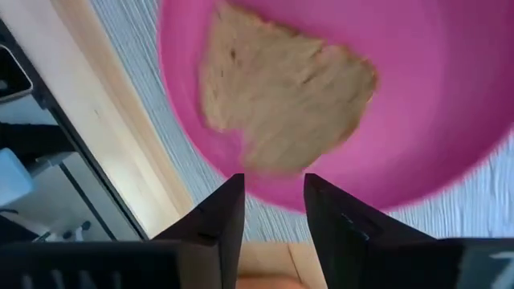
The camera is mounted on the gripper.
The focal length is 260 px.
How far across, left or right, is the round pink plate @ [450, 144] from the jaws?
right: 10.3 centimetres
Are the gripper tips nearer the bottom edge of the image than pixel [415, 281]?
no
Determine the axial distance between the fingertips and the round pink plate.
4.6 centimetres
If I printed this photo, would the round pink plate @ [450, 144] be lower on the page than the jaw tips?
no
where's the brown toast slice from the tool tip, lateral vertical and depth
right: 0.6 centimetres, up: 2.6 centimetres and forward: 7.6 centimetres
